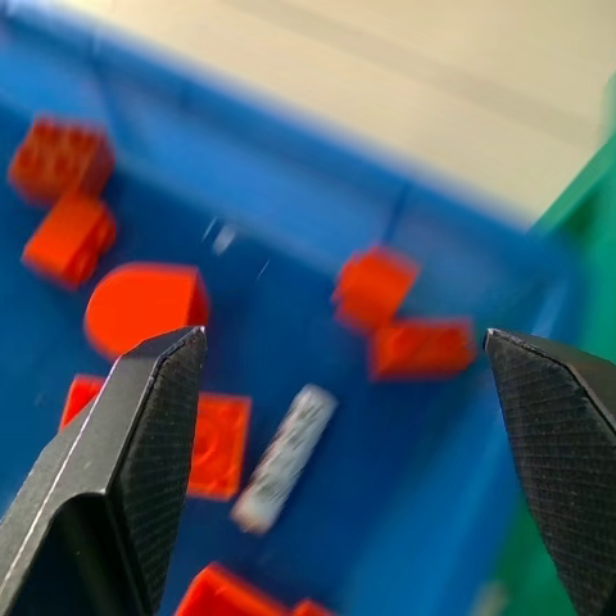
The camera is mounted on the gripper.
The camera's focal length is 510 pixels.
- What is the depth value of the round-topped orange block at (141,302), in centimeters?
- Close to 17.8 cm.
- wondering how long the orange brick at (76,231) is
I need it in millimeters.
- around 37 mm
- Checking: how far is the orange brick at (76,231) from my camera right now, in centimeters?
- The orange brick at (76,231) sits about 20.2 cm away.
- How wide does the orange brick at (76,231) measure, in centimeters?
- Roughly 2.5 cm.
